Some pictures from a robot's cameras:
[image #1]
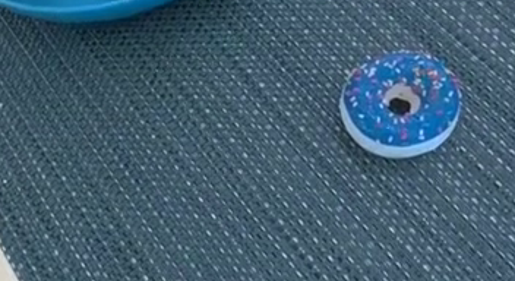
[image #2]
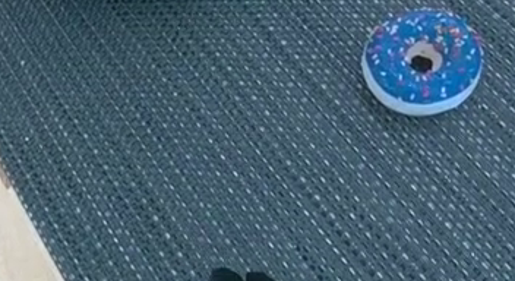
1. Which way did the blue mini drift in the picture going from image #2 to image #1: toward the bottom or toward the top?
toward the bottom
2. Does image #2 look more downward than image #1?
yes
